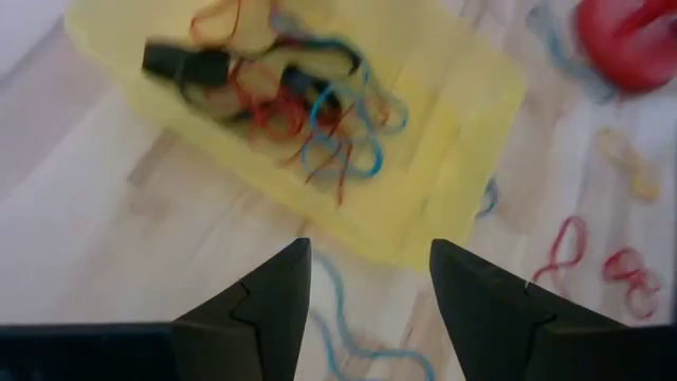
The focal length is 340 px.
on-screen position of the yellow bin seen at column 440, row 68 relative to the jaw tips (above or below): above
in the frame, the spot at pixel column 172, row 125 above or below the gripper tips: above
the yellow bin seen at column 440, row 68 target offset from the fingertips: right by 0.082 meters / up by 0.057 meters / forward by 0.245 meters
